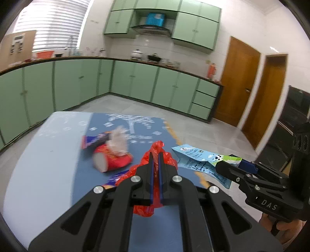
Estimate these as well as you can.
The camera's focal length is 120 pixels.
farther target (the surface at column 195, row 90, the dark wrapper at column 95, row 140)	surface at column 195, row 90
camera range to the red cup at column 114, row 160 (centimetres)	25.7
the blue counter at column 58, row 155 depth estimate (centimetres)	23.4
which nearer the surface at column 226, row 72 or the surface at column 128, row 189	surface at column 128, row 189
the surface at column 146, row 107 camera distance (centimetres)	207.7
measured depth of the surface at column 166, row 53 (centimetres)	216.6
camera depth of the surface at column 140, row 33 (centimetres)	203.5
